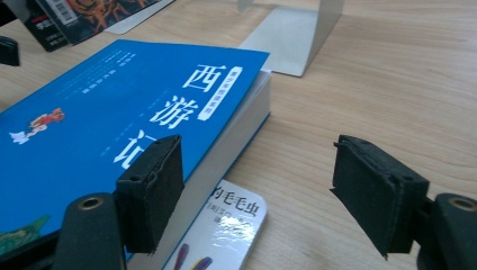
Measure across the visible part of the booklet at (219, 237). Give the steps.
True span ≈ 3.5 cm
Edges: (194, 221), (245, 255)
Span in the image = √((245 - 194)² + (255 - 221)²) = 61 px
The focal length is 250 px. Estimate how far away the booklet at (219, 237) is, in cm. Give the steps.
Depth = focal length × true span / span in the image = 250 × 3.5 / 61 = 14.3 cm
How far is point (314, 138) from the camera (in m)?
0.182
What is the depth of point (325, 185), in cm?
15.7
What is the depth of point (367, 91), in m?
0.205
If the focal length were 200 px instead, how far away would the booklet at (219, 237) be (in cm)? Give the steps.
Depth = focal length × true span / span in the image = 200 × 3.5 / 61 = 11.5 cm
